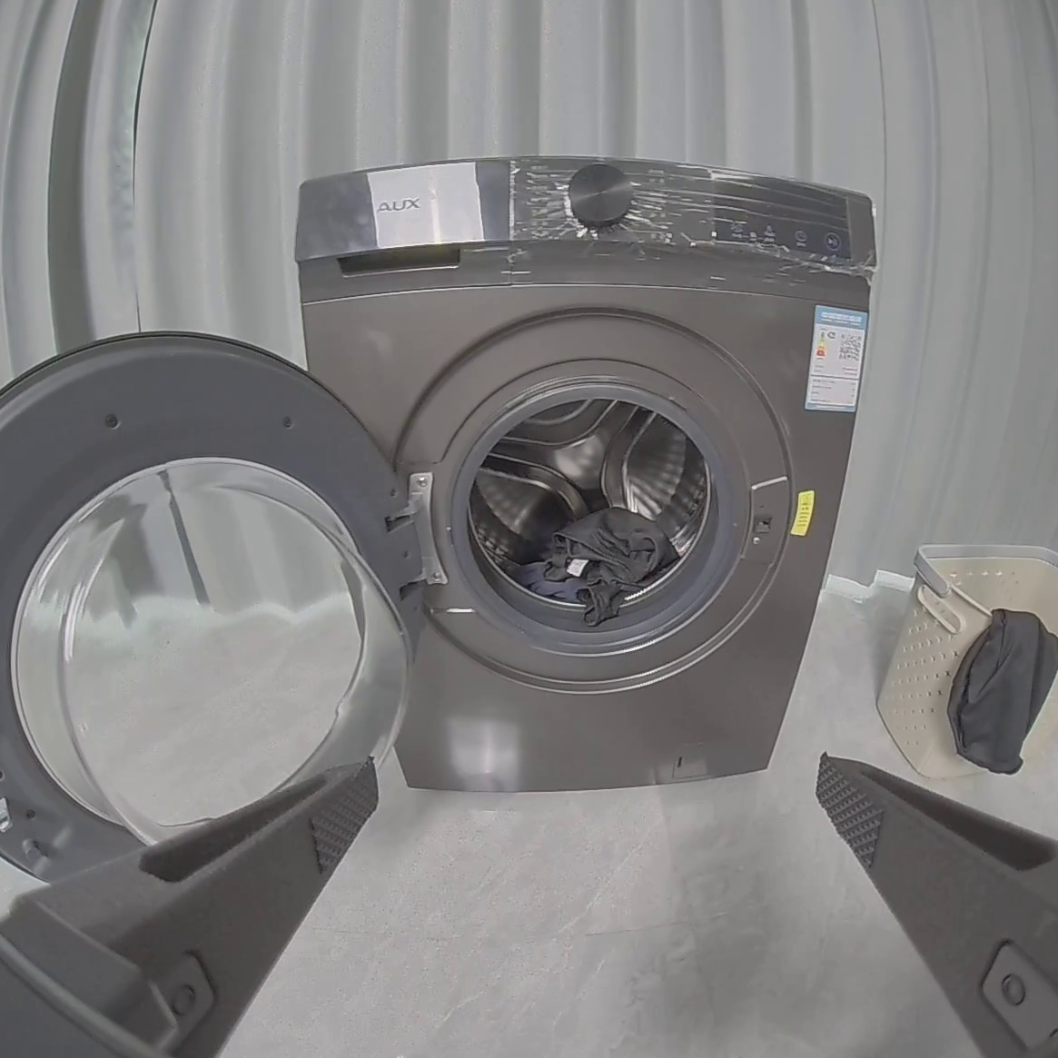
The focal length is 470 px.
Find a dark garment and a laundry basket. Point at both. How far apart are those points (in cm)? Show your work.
Dark garment: at (615, 547), depth: about 67.7 cm
Laundry basket: at (960, 596), depth: about 59.3 cm
Gap in the image plane: about 52.9 cm
Depth gap = 67.7 - 59.3 = 8.4 cm
Straight-line distance = sqrt(gap in the image plane^2 + depth gap^2) = sqrt(52.9^2 + 8.4^2) = 53.6 cm
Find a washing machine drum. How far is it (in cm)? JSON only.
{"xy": [154, 605], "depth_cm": 106.1}
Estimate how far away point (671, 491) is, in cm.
74.2
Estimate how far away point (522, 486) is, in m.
0.808
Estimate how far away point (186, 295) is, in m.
0.801
